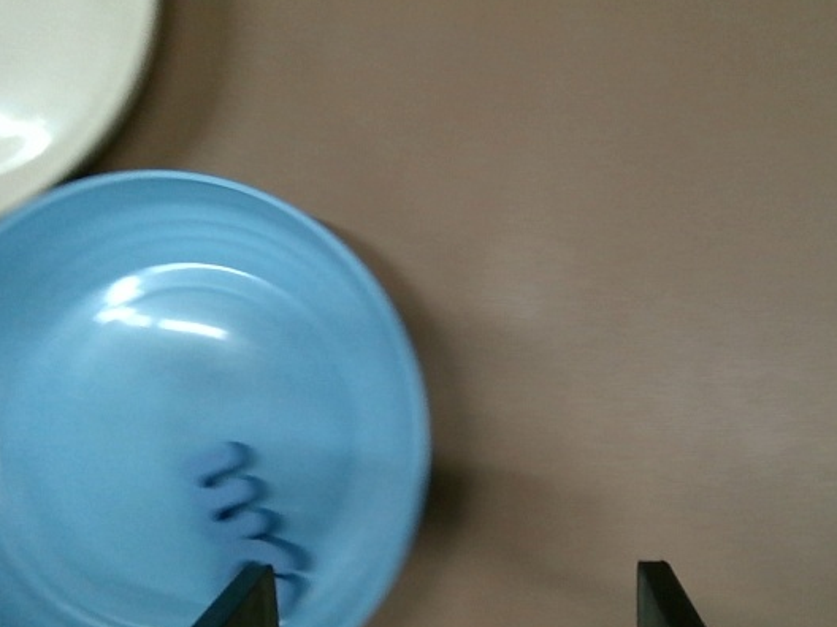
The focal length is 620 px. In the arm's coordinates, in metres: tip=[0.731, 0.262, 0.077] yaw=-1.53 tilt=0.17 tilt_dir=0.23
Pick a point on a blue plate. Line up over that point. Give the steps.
Blue plate: pixel (175, 314)
Where the gripper would land: (475, 511)
Error right in the image ≈ -0.117 m
Error up in the image ≈ 0.080 m
Image right, in the arm's axes = (cos(yaw), sin(yaw)) = (cos(-1.53), sin(-1.53)) = (0.041, -0.999)
Image up, in the arm's axes = (-sin(yaw), cos(yaw)) = (0.999, 0.041)
Move = error right × image right + error up × image up = -0.117 × (0.041, -0.999) + 0.080 × (0.999, 0.041) = (0.075, 0.120) m
New position = tip + move = (0.731, 0.262) + (0.075, 0.120) = (0.806, 0.382) m
Distance to move = √(0.075² + 0.120²) = 0.142 m
Already lined up (within 0.02 m)? 0.142 ≥ 0.02, so no
